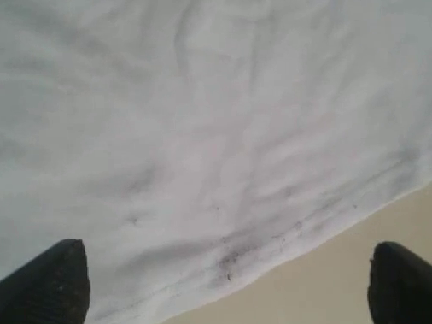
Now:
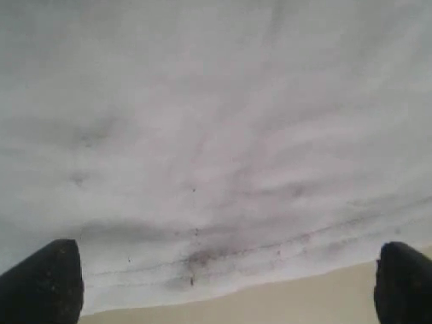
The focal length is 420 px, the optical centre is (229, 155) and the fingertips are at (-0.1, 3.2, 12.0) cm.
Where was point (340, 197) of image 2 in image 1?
[315, 190]
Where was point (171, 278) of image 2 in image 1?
[212, 279]
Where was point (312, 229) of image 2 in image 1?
[302, 217]
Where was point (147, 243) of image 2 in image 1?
[191, 257]
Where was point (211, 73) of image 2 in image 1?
[216, 122]
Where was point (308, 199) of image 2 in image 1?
[296, 196]
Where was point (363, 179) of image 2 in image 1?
[327, 174]
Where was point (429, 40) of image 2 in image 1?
[353, 72]
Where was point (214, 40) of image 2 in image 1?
[216, 98]
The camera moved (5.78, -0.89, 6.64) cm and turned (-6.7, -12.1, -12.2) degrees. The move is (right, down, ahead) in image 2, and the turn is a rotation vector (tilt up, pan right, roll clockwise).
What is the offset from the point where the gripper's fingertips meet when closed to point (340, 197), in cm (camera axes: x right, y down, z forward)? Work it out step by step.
In image 1: (315, 190)
Lens distortion: small
Corrected for the turn = (315, 190) rotated by (6.7, 12.1, 12.2) degrees = (407, 170)
Parallax in x = 407 − 340 = 67 px
Pixels from centre = 407 − 229 = 178 px
Depth = (focal length × move right − pixels from centre × move ahead) ÷ parallax = (420 × 5.78 − 178 × 6.64) ÷ 67 = (2427.6 − 1181.92) ÷ 67 = 1245.68 ÷ 67 = 18.6 cm
Right of the camera = (x − centre x) × depth ÷ focal length = (340 − 229) × 18.6 ÷ 420 = 4.9 cm
Down from the camera = (y − centre y) × depth ÷ focal length = (197 − 155) × 18.6 ÷ 420 = 1.9 cm
From the fingertips = (right, down, depth) − fingertips = (4.9, 1.9, 18.6) − (-0.1, 3.2, 12.0) = (5.0, -1.3, 6.6) cm
Between the fingers? no
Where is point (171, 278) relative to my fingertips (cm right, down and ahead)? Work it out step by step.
In image 1: (212, 279)
Lens distortion: small
Corrected for the turn = (212, 279) rotated by (6.7, 12.1, 12.2) degrees = (280, 231)
Parallax in x = 280 − 171 = 109 px
Pixels from centre = 280 − 229 = 51 px
Depth = (focal length × move right − pixels from centre × move ahead) ÷ parallax = (420 × 5.78 − 51 × 6.64) ÷ 109 = (2427.6 − 338.64) ÷ 109 = 2088.96 ÷ 109 = 19.2 cm
Right of the camera = (x − centre x) × depth ÷ focal length = (171 − 229) × 19.2 ÷ 420 = -2.7 cm
Down from the camera = (y − centre y) × depth ÷ focal length = (278 − 155) × 19.2 ÷ 420 = 5.6 cm
From the fingertips = (right, down, depth) − fingertips = (-2.7, 5.6, 19.2) − (-0.1, 3.2, 12.0) = (-2.6, 2.4, 7.2) cm
Between the fingers? no
